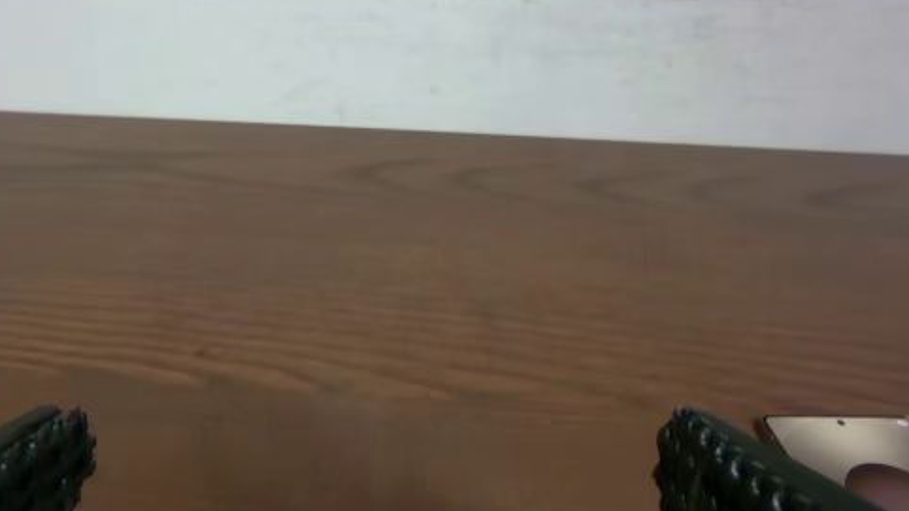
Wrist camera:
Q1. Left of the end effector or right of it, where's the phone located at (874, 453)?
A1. For alignment with the phone located at (874, 453), the direction of travel is right.

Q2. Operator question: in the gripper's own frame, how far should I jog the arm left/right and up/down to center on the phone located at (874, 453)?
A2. To center the phone located at (874, 453) on the tool axis, the gripper moves 0.238 meters right and 0.151 meters down.

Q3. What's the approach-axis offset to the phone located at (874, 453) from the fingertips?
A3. The gripper's remaining advance to be level with the phone located at (874, 453) is 0.141 meters.

